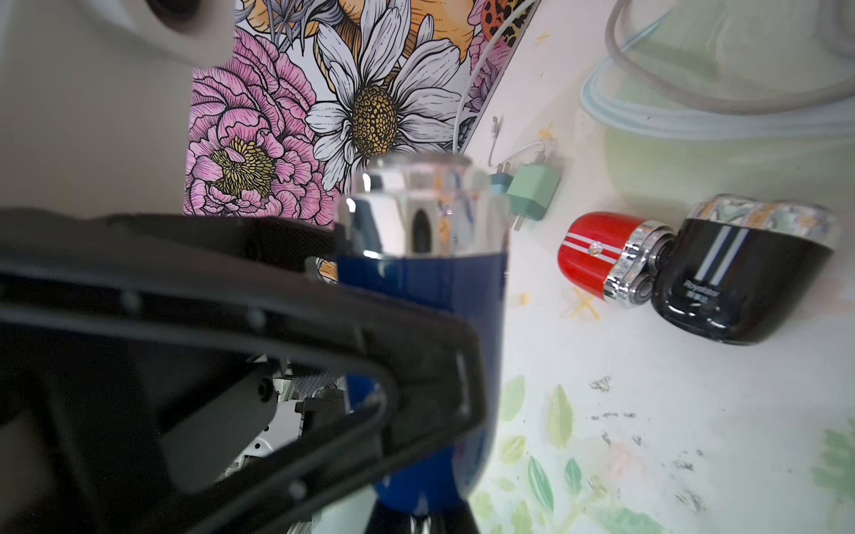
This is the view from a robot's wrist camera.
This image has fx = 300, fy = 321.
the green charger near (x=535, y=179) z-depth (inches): 11.5
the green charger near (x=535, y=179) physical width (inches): 1.7
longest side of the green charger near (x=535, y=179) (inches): 2.7
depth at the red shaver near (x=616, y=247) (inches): 7.9
